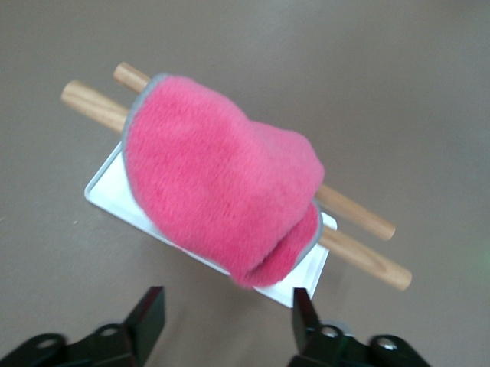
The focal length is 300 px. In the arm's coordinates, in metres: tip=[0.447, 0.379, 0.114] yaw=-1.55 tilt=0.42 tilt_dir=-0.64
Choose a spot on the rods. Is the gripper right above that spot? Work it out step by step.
Rods: pixel (361, 215)
Going straight down, the gripper lands at: (204, 284)
Error right in the image ≈ 0.107 m
Error up in the image ≈ 0.052 m
Image right, in the arm's axes = (cos(yaw), sin(yaw)) = (cos(-1.55), sin(-1.55)) = (0.021, -1.000)
Image up, in the arm's axes = (-sin(yaw), cos(yaw)) = (1.000, 0.021)
Move = error right × image right + error up × image up = 0.107 × (0.021, -1.000) + 0.052 × (1.000, 0.021) = (0.054, -0.106) m
Target = tip + move = (0.447, 0.379) + (0.054, -0.106) = (0.501, 0.273) m
Length of the move = √(0.054² + (-0.106)²) = 0.119 m
Lined up (within 0.02 m)? 0.119 ≥ 0.02, so no
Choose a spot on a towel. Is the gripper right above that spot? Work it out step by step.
Towel: pixel (221, 191)
Going straight down, the gripper lands at: (204, 284)
Error right in the image ≈ -0.014 m (measured in the arm's xy plane; from this camera angle, the point appears right of the landing spot)
Error up in the image ≈ 0.048 m
Image right, in the arm's axes = (cos(yaw), sin(yaw)) = (cos(-1.55), sin(-1.55)) = (0.021, -1.000)
Image up, in the arm's axes = (-sin(yaw), cos(yaw)) = (1.000, 0.021)
Move = error right × image right + error up × image up = -0.014 × (0.021, -1.000) + 0.048 × (1.000, 0.021) = (0.048, 0.015) m
Target = tip + move = (0.447, 0.379) + (0.048, 0.015) = (0.495, 0.394) m
Length of the move = √(0.048² + 0.015²) = 0.050 m
Lined up (within 0.02 m)? 0.050 ≥ 0.02, so no
